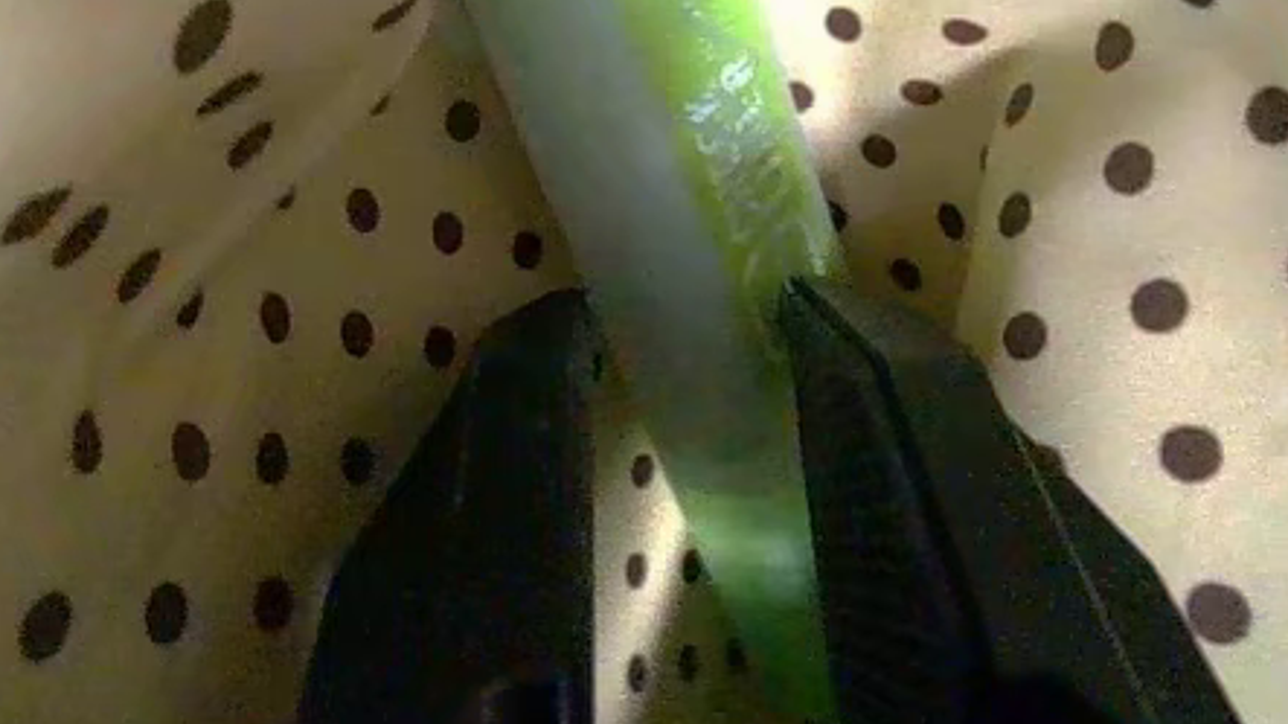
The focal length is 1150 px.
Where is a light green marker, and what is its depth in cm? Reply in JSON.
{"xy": [646, 45], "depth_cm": 9.4}
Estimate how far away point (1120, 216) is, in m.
0.098
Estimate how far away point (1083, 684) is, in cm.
6.0
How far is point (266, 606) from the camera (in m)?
0.086
